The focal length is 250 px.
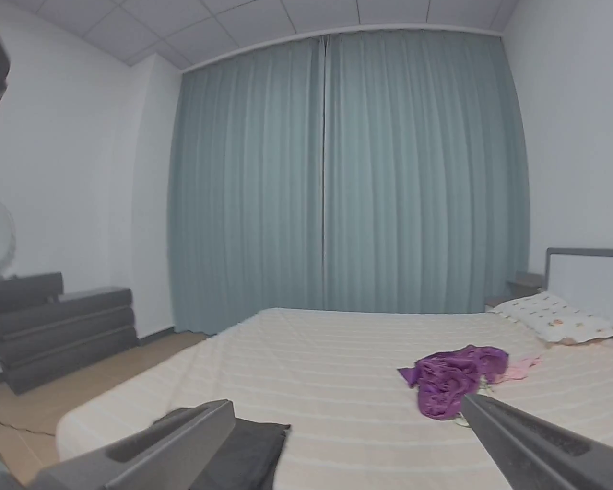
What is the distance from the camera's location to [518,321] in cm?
101.7

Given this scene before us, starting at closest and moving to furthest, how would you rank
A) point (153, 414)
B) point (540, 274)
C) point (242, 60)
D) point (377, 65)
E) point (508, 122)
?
point (153, 414) → point (540, 274) → point (508, 122) → point (377, 65) → point (242, 60)

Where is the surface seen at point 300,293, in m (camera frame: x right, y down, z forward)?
(-0.053, 0.405, 2.065)

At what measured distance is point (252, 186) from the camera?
86.68 inches

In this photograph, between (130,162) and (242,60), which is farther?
(242,60)

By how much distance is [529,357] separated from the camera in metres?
0.656

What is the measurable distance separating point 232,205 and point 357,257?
1204mm

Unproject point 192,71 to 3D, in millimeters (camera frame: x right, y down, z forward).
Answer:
(-1338, -1991, 2476)

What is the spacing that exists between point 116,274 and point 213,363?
6.049 feet

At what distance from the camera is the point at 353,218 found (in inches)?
76.58

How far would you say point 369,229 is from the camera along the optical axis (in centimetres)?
190.8

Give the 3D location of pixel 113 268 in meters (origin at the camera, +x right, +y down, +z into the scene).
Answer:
(-1.806, 0.162, 2.030)

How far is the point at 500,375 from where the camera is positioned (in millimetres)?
557

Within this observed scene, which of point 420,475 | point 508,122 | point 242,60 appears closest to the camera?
point 420,475

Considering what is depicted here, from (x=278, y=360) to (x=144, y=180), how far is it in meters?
2.215

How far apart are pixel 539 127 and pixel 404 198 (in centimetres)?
122.4

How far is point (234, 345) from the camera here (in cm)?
104.6

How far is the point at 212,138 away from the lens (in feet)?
7.684

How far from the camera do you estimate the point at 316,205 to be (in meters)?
2.030

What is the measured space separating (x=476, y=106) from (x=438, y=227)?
1114mm

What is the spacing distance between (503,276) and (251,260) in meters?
2.150

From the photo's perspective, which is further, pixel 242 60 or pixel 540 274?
pixel 242 60

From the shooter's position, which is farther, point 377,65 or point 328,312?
point 377,65
